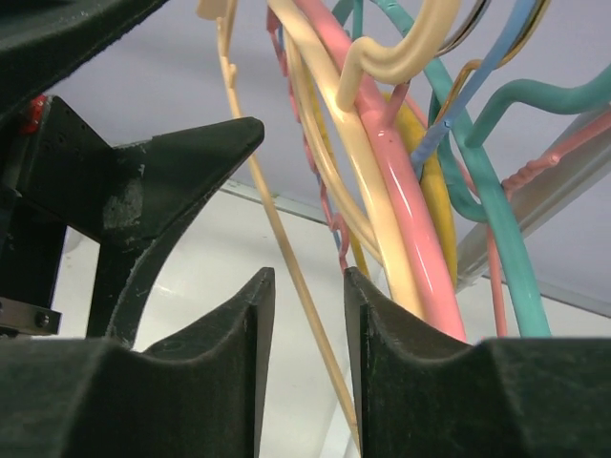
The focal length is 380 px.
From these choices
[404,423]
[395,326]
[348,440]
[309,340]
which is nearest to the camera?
[404,423]

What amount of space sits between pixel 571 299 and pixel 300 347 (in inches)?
18.01

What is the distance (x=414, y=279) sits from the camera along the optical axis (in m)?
0.128

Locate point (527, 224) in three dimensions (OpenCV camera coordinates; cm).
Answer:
(8.9, -0.4, 15.4)

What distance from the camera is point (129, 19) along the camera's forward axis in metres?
0.105

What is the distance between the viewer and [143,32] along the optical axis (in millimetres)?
480

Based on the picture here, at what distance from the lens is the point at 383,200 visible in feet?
0.444

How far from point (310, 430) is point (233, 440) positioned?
48.2 cm

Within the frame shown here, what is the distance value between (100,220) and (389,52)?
14.9 centimetres

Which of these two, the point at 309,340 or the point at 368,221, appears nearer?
the point at 368,221

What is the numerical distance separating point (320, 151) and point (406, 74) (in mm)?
67

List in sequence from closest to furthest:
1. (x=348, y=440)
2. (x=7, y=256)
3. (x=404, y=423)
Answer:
(x=404, y=423) → (x=7, y=256) → (x=348, y=440)

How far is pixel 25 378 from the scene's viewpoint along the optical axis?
0.033 m

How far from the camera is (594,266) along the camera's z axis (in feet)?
1.826

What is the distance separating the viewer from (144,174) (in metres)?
0.183

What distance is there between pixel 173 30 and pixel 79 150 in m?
0.365

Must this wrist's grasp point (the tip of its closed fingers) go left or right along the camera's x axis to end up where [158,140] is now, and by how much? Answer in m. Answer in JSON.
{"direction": "left", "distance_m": 0.077}

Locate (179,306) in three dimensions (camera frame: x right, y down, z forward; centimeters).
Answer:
(-20.1, 11.1, 57.1)

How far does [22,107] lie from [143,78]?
522 mm

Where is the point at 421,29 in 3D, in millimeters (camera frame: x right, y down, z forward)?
(28, -53, 96)

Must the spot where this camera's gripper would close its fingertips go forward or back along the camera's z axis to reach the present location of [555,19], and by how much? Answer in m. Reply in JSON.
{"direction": "forward", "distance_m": 0.169}

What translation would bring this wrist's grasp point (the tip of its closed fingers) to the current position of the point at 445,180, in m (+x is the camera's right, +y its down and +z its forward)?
(0.058, -0.038, 0.009)

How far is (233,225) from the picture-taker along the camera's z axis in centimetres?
63.9

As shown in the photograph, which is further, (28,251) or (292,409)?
(292,409)

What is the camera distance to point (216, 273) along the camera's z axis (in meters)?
0.599

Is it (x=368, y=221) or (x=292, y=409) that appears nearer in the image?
(x=368, y=221)

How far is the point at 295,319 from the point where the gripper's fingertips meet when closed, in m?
0.438
